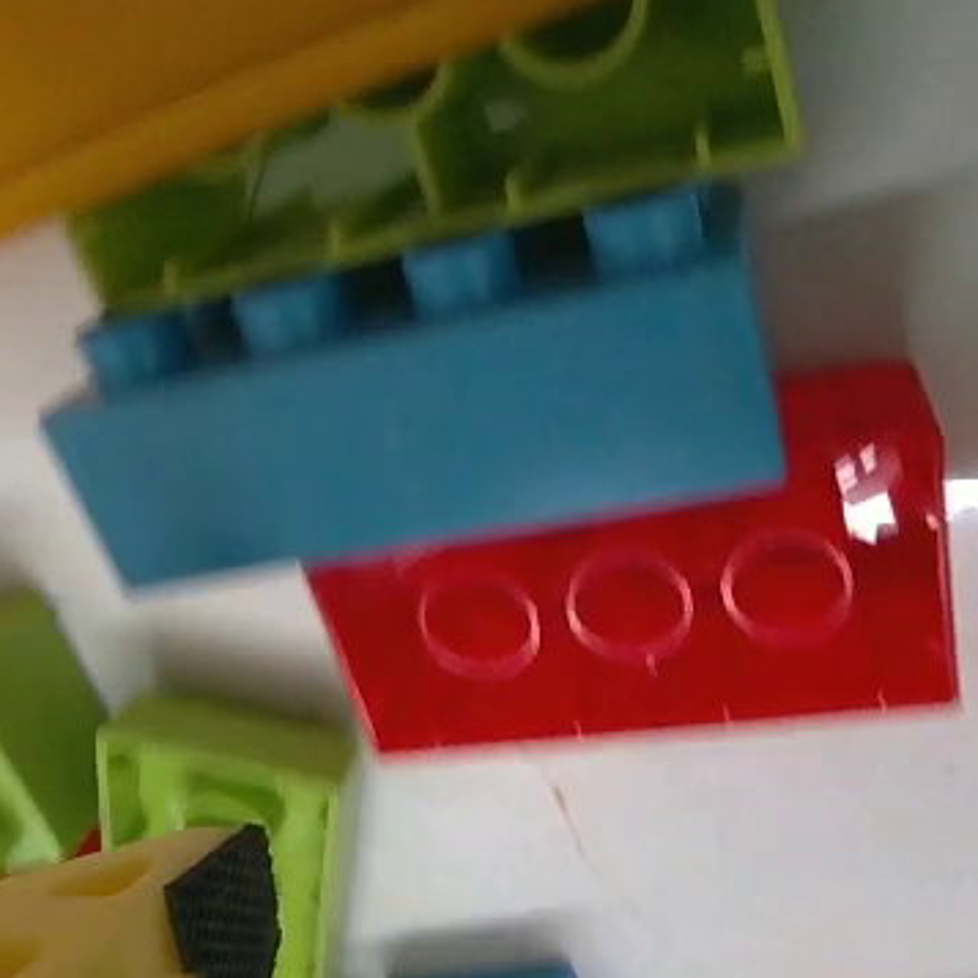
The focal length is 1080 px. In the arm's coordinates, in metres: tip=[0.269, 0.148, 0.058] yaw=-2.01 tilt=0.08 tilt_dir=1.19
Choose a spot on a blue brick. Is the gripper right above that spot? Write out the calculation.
Blue brick: at (415, 417)
Going straight down, the gripper lands at: (675, 709)
Error right in the picture ≈ -0.022 m
Error up in the picture ≈ 0.038 m
Picture right, in the arm's axes = (cos(yaw), sin(yaw)) = (cos(-2.01), sin(-2.01)) = (-0.425, -0.905)
Picture up, in the arm's axes = (-sin(yaw), cos(yaw)) = (0.905, -0.425)
Move = error right · picture right + error up · picture up = -0.022 · (-0.425, -0.905) + 0.038 · (0.905, -0.425) = (0.044, 0.004) m
Target = tip + move = (0.269, 0.148) + (0.044, 0.004) = (0.313, 0.152) m
Length of the move = √(0.044² + 0.004²) = 0.044 m
Lined up (within 0.02 m)? 0.044 ≥ 0.02, so no
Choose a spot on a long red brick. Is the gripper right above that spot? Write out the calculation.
Long red brick: at (647, 562)
Going straight down, the gripper lands at: (675, 709)
Error right in the picture ≈ -0.003 m
Error up in the picture ≈ 0.018 m
Picture right, in the arm's axes = (cos(yaw), sin(yaw)) = (cos(-2.01), sin(-2.01)) = (-0.425, -0.905)
Picture up, in the arm's axes = (-sin(yaw), cos(yaw)) = (0.905, -0.425)
Move = error right · picture right + error up · picture up = -0.003 · (-0.425, -0.905) + 0.018 · (0.905, -0.425) = (0.018, -0.005) m
Target = tip + move = (0.269, 0.148) + (0.018, -0.005) = (0.287, 0.143) m
Length of the move = √(0.018² + (-0.005)²) = 0.019 m
Lined up (within 0.02 m)? 0.019 < 0.02, so yes
